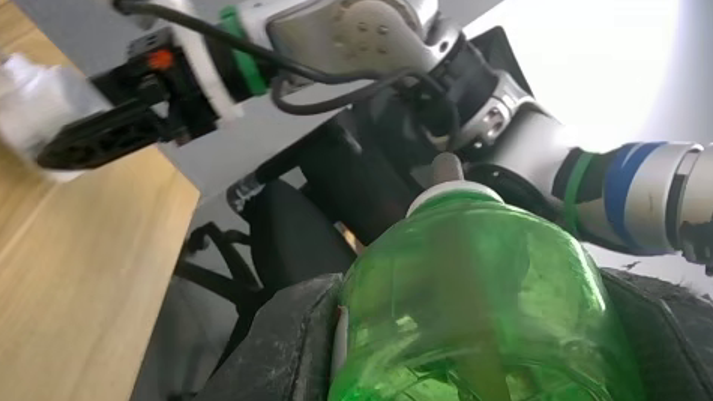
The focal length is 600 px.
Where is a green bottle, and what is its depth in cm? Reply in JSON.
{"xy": [487, 398], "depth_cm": 7.3}
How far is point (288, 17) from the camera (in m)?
0.33
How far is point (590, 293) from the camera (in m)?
0.08
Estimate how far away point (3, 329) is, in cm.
28.9
